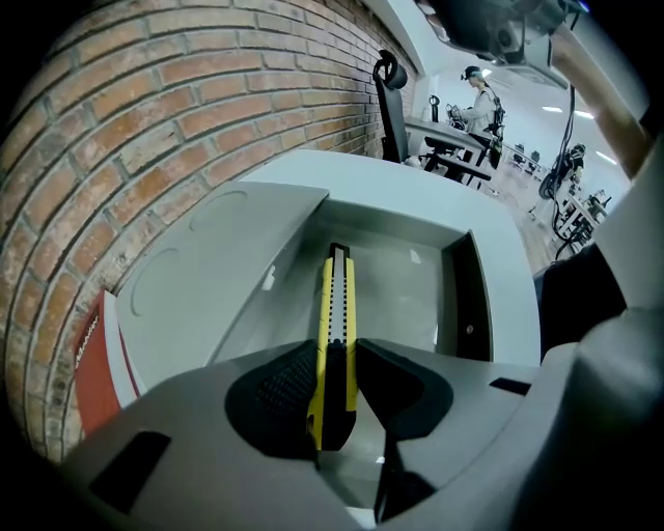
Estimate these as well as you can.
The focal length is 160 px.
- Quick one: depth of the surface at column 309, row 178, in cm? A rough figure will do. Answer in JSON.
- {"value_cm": 28}
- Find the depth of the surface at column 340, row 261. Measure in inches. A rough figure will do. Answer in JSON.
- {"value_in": 5}
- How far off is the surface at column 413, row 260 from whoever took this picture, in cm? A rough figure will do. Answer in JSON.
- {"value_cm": 15}
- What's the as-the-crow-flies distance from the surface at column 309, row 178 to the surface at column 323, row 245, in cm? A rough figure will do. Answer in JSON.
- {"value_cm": 19}
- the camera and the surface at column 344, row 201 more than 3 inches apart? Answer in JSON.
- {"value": true}
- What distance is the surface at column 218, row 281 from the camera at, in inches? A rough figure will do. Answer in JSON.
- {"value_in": 4}
